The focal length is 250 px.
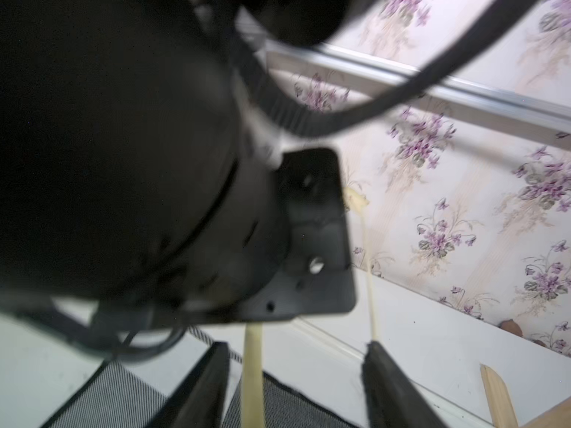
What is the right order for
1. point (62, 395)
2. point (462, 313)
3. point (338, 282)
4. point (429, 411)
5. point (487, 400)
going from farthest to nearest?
point (462, 313) → point (487, 400) → point (62, 395) → point (338, 282) → point (429, 411)

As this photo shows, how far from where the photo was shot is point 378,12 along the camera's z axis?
0.42 m

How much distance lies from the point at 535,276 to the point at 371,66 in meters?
0.51

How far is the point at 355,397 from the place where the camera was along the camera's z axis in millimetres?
356

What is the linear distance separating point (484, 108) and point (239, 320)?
477 millimetres

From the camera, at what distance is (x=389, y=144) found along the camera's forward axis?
49.5cm

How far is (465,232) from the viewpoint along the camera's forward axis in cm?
50.8

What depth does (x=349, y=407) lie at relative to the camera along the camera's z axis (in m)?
0.34

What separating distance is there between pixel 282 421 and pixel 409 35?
1.888ft

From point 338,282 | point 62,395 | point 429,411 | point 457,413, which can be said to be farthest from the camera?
point 457,413

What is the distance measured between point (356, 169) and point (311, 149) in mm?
459

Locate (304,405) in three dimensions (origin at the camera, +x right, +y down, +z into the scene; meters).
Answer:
(0.026, 0.235, 0.328)

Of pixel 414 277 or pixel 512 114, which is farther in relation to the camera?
pixel 414 277

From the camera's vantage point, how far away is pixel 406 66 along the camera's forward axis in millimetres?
403

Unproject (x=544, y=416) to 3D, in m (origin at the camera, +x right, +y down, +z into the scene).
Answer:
(0.323, 0.235, 0.302)

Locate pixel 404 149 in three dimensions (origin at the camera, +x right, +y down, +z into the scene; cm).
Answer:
(23.7, -12.0, 48.9)

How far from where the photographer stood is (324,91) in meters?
0.50

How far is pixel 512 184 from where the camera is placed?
446 millimetres

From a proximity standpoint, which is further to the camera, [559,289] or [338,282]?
[559,289]

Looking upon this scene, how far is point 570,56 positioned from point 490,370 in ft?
1.57

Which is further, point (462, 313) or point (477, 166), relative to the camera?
point (462, 313)

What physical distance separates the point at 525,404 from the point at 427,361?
155mm

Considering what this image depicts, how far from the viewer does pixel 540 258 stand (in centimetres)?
47.7
